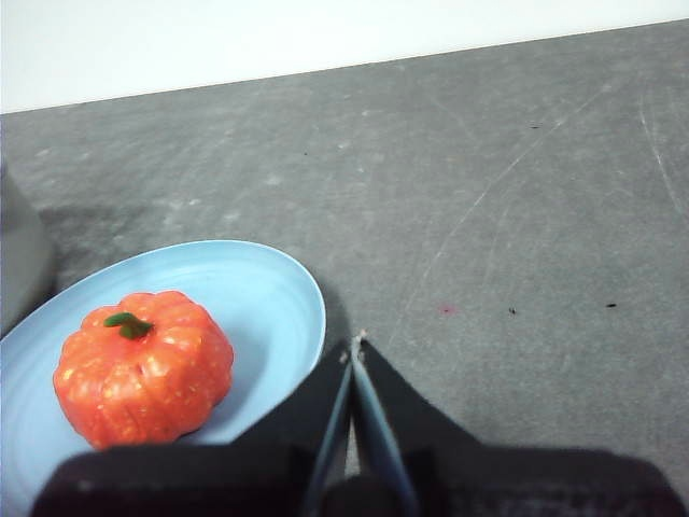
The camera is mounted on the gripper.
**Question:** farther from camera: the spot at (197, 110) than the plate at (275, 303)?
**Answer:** Yes

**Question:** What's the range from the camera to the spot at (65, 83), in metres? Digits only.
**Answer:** 0.787

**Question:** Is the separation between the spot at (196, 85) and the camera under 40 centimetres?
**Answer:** No

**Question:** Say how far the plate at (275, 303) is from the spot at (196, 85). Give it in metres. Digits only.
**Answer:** 0.581

